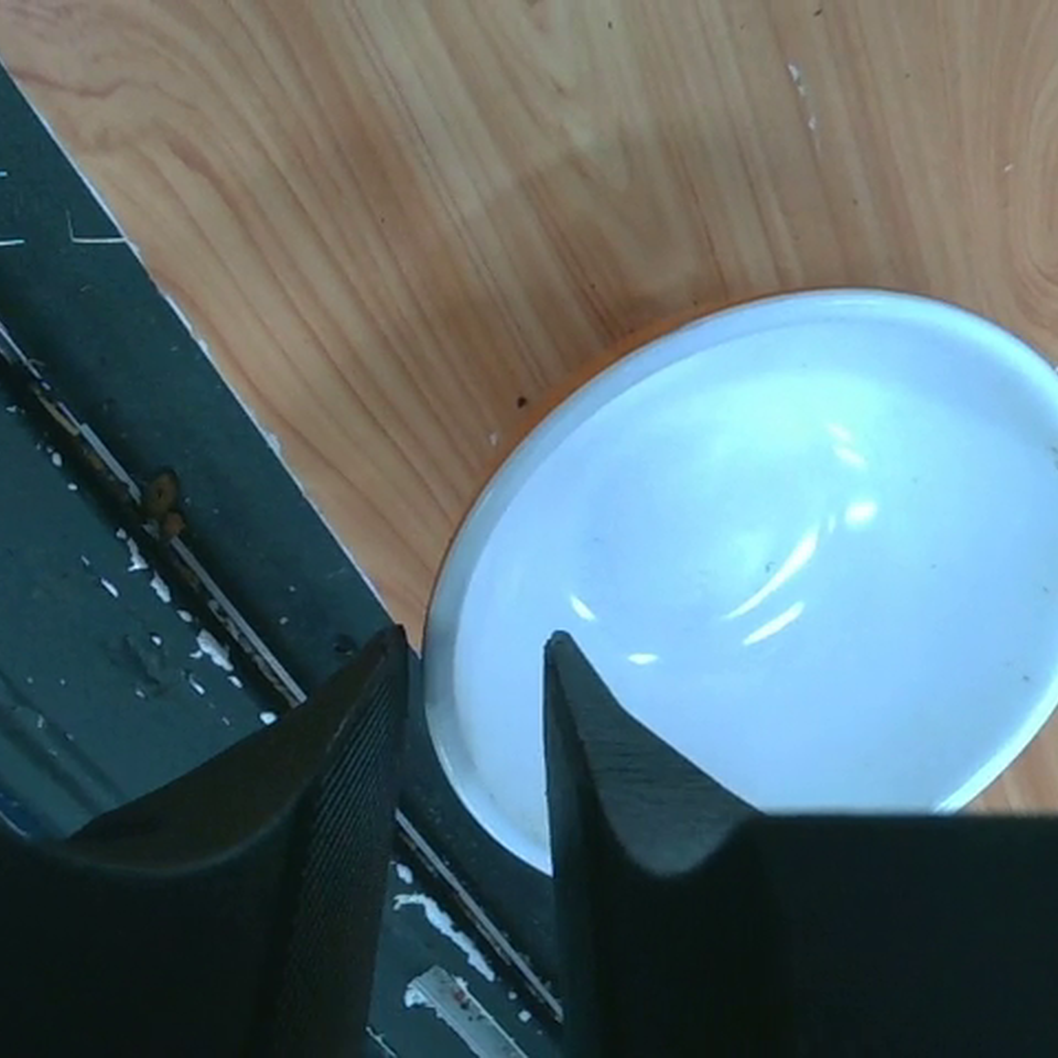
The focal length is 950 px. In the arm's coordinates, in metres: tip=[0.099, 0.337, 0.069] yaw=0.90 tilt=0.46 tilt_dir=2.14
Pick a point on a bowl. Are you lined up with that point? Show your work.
Bowl: at (803, 512)
Where the gripper would land: (472, 641)
Gap right in the picture ≈ 0.067 m
Gap up in the picture ≈ 0.006 m
Picture right, in the arm's axes = (cos(yaw), sin(yaw)) = (cos(0.90), sin(0.90)) = (0.622, 0.783)
Picture up, in the arm's axes = (-sin(yaw), cos(yaw)) = (-0.783, 0.622)
Move = gap right × picture right + gap up × picture up = 0.067 × (0.622, 0.783) + 0.006 × (-0.783, 0.622) = (0.037, 0.056) m
Target = tip + move = (0.099, 0.337) + (0.037, 0.056) = (0.136, 0.393) m
Length of the move = √(0.037² + 0.056²) = 0.067 m
Lined up (within 0.02 m)? 0.067 ≥ 0.02, so no
